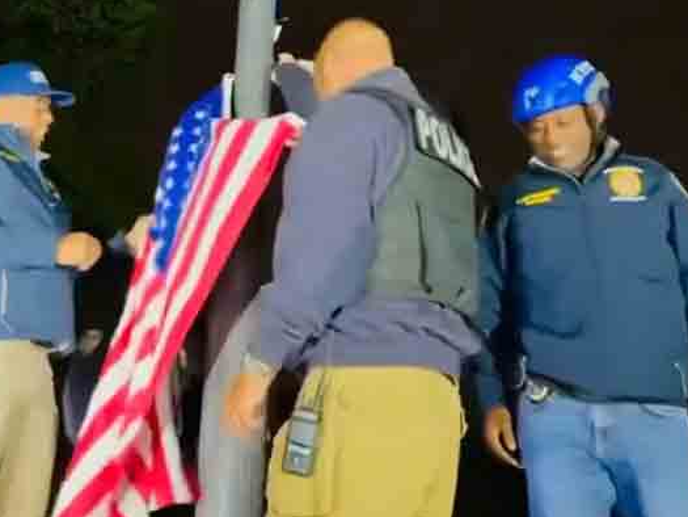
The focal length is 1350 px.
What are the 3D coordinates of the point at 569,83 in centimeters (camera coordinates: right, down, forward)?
(73, -56, 436)

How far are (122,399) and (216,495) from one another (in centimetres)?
44

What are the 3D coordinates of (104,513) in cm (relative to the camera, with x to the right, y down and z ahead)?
(-73, 78, 408)

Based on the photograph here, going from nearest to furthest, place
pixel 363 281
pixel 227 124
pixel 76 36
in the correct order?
1. pixel 363 281
2. pixel 227 124
3. pixel 76 36

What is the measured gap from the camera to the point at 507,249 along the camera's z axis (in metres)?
4.48

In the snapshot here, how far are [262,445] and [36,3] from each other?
8134mm

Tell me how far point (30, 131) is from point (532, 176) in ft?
5.74

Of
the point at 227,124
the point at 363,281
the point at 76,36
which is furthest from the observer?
the point at 76,36

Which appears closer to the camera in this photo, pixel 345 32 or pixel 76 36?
pixel 345 32

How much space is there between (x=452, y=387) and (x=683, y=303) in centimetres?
114

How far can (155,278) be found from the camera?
4214 mm

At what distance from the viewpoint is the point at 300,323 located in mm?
3270

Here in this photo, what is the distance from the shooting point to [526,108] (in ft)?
14.4

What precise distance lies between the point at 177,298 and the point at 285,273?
743mm

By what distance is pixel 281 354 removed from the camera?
3315mm

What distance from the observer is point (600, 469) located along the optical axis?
4.21m

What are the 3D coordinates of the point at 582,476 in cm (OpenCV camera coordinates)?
(73, 67, 415)

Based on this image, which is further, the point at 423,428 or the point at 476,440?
the point at 476,440

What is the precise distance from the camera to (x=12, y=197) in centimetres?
445

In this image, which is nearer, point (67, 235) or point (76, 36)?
point (67, 235)

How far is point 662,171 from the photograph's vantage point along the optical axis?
441 centimetres

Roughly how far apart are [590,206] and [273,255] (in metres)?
1.12

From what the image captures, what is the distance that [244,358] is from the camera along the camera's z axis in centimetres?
350
